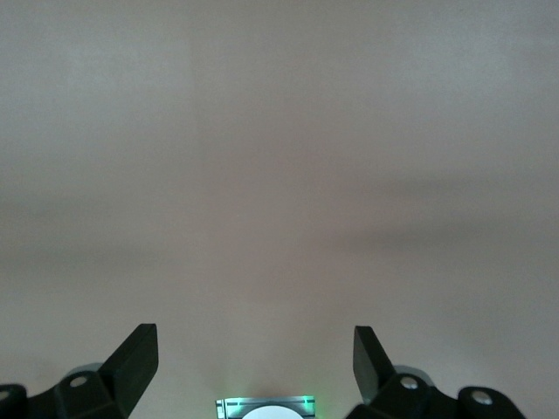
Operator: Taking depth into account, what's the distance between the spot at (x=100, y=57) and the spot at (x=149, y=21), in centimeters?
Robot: approx. 8.9 cm
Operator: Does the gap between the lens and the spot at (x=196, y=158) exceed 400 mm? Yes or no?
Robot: yes
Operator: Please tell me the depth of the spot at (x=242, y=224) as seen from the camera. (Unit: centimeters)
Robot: approx. 55.5 cm
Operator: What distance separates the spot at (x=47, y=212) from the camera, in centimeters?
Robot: approx. 54.3 cm
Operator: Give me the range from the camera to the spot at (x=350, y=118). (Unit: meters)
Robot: approx. 0.511 m
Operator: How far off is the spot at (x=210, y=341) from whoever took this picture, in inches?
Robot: approx. 24.4 in
